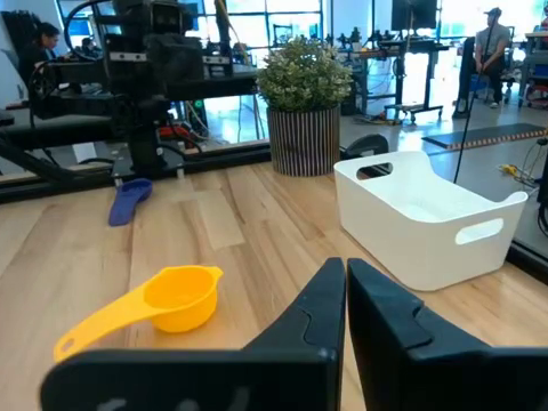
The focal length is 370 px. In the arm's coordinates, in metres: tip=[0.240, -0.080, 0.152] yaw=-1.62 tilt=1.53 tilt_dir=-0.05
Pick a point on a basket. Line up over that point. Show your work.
Basket: pixel (432, 228)
Spot straight below the gripper: below the picture
Error right in the picture: about 0.093 m
Error up in the picture: about 0.208 m
Picture right, in the arm's axes = (cos(yaw), sin(yaw)) = (cos(-1.62), sin(-1.62)) = (-0.049, -0.999)
Picture up, in the arm's axes = (-sin(yaw), cos(yaw)) = (0.999, -0.049)
Move = error right * picture right + error up * picture up = 0.093 * (-0.049, -0.999) + 0.208 * (0.999, -0.049) = (0.203, -0.103) m
Target = tip + move = (0.240, -0.080) + (0.203, -0.103) = (0.443, -0.183) m
Distance to move = sqrt(0.203^2 + (-0.103)^2) = 0.228 m
Lined up before the move (within 0.02 m)? 0.228 >= 0.02, so no
